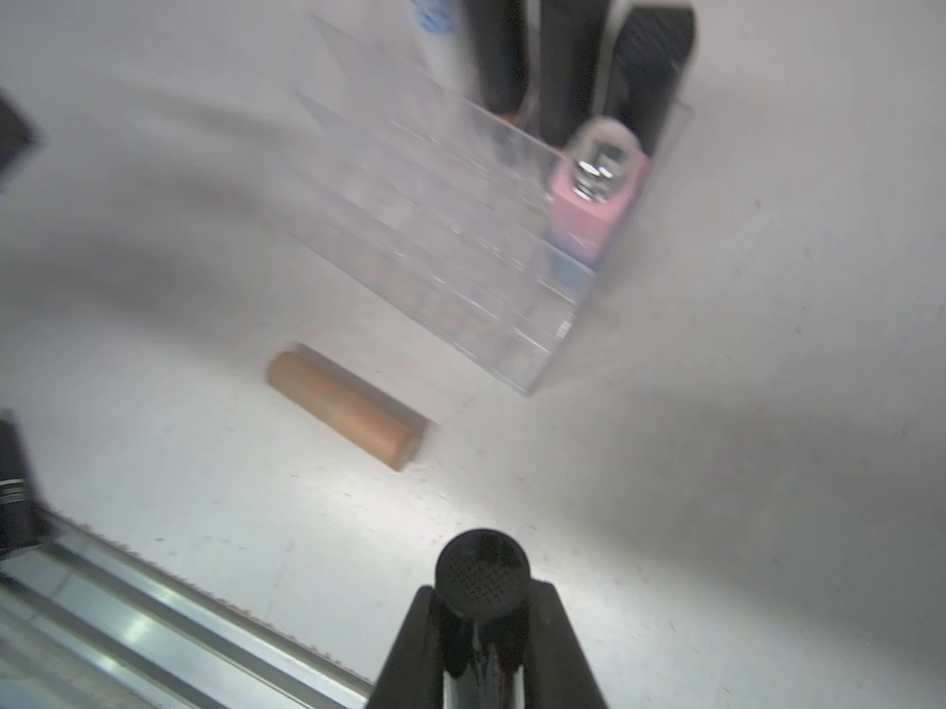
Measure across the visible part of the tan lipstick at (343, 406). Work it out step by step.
True size ≈ 2.1 cm
Endpoints: (331, 426), (354, 389)
Size in the image = sqrt((354 - 331)^2 + (426 - 389)^2) = 44 px
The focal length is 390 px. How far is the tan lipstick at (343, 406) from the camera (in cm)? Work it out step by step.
Distance = focal length * true size / size in the image = 390 * 2.1 / 44 = 18.6 cm
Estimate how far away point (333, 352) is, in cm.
21.6
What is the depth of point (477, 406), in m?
0.201
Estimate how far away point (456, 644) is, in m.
0.081
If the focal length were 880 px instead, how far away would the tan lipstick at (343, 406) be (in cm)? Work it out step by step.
Distance = focal length * true size / size in the image = 880 * 2.1 / 44 = 42.0 cm
